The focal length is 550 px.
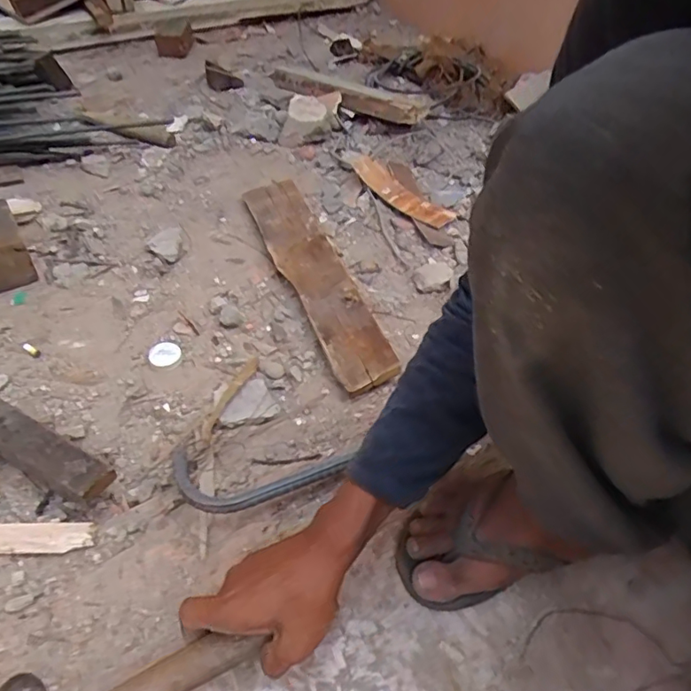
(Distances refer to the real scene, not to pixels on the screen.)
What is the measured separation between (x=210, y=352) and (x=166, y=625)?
1.125 ft

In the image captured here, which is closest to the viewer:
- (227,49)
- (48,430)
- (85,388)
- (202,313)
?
(48,430)

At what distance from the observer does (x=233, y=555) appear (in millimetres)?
506

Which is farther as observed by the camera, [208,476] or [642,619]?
[208,476]

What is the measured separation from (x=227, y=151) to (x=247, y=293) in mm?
384

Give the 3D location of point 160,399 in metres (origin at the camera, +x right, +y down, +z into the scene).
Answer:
(-0.225, 0.066, 0.671)

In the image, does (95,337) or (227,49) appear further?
(227,49)

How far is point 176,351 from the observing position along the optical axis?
71.5cm

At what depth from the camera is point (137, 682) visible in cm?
39.1

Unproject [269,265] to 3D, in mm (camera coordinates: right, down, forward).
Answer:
(-115, -122, 835)

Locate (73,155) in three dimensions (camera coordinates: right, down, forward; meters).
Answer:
(-0.483, -0.338, 0.979)

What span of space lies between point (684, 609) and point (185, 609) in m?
0.43

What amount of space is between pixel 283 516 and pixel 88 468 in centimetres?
19.6

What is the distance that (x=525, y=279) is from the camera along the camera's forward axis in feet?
0.66

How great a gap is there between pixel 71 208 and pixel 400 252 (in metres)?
0.54

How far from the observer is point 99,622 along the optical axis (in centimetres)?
47.5

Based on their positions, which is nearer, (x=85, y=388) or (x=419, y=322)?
(x=85, y=388)

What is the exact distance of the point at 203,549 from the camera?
0.51 metres

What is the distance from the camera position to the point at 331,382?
69.7cm

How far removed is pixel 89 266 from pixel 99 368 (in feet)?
0.65

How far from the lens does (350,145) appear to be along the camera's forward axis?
1.07 metres

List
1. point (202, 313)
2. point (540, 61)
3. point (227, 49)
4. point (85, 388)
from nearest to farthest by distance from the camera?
point (85, 388)
point (202, 313)
point (540, 61)
point (227, 49)

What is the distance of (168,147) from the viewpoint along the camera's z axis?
3.326 feet
